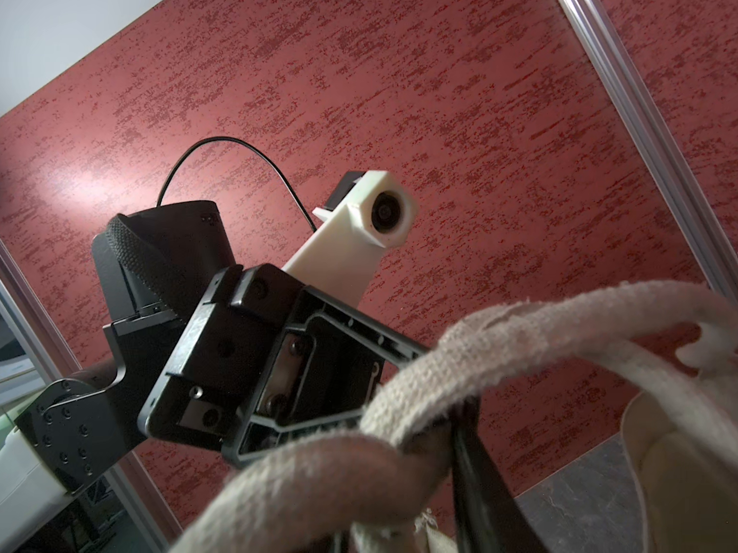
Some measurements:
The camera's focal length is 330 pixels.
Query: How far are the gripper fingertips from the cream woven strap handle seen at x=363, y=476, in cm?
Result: 3.4
